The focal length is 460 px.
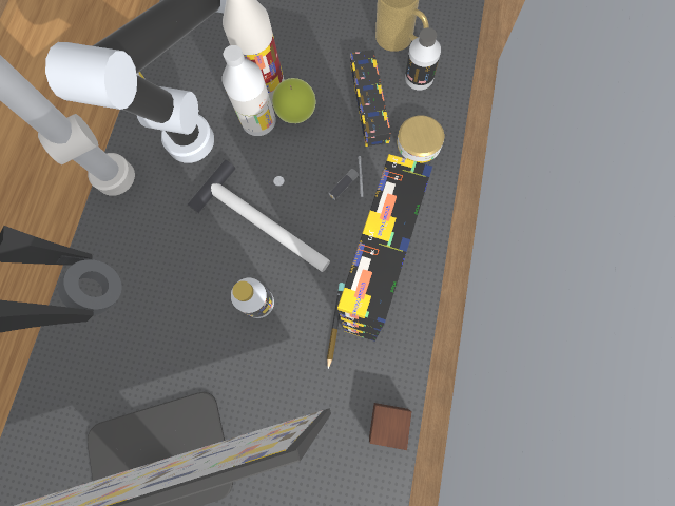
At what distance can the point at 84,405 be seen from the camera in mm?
777

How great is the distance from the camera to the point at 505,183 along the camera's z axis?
1453mm

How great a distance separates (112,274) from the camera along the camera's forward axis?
0.53 m

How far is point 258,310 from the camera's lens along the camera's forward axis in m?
0.74

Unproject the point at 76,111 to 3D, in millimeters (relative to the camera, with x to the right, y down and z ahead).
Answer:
(-540, -293, 942)

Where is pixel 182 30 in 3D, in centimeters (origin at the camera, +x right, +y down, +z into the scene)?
(-23.3, -33.7, 68.8)

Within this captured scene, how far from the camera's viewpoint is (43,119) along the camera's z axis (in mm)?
663

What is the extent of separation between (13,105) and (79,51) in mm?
151

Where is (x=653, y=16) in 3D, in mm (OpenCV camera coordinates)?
(496, -372, 716)

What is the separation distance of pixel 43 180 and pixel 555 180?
1.06 meters

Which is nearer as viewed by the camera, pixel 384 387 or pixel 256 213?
pixel 384 387

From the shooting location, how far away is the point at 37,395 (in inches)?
30.87

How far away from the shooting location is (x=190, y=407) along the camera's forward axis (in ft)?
2.49

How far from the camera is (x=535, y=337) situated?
0.96 meters

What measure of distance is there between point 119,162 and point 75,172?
0.632 ft

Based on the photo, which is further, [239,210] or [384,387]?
[239,210]

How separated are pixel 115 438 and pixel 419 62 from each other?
83.5 centimetres

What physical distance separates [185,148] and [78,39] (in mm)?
330

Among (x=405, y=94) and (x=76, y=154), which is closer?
(x=76, y=154)

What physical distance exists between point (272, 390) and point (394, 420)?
0.695 ft

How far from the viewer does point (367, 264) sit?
52.1 centimetres
